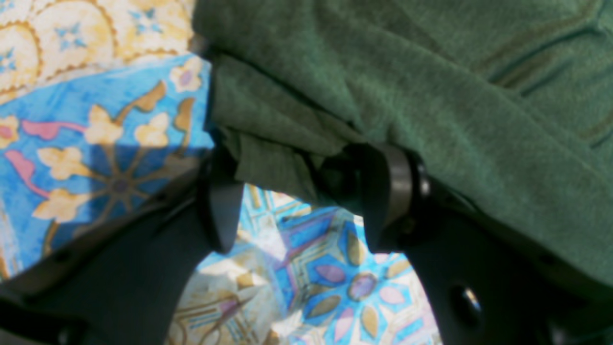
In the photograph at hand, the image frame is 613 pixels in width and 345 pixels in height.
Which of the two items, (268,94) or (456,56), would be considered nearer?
(268,94)

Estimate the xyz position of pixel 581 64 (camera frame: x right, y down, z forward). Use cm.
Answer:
(16.1, -6.6, 15.2)

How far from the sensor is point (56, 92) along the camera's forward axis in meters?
0.10

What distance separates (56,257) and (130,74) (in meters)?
0.08

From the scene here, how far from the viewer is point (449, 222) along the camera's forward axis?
0.07m

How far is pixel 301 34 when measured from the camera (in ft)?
0.35

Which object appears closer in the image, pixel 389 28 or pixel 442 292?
pixel 442 292

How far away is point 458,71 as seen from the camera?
129 mm

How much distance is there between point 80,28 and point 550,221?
9.69 inches

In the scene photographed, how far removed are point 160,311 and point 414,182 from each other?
0.08m

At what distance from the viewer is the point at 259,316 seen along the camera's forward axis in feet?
0.41

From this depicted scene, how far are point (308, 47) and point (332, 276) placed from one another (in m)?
0.11

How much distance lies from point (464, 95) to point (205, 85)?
0.12 m

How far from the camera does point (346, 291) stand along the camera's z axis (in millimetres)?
137

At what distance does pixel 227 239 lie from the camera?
0.09 metres

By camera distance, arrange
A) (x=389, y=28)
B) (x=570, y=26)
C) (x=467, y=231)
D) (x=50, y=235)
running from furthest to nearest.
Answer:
(x=570, y=26) > (x=389, y=28) > (x=50, y=235) > (x=467, y=231)

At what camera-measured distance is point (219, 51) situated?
10.8 centimetres

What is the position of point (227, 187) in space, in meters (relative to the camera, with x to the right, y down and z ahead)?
(-0.030, 0.004, 0.091)

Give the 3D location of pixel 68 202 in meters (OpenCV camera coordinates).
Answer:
(-0.096, 0.011, 0.101)

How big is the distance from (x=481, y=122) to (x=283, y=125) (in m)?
0.10

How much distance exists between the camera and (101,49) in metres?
0.10

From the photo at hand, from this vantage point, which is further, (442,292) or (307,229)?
(307,229)

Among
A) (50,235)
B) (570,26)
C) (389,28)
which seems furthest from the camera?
(570,26)
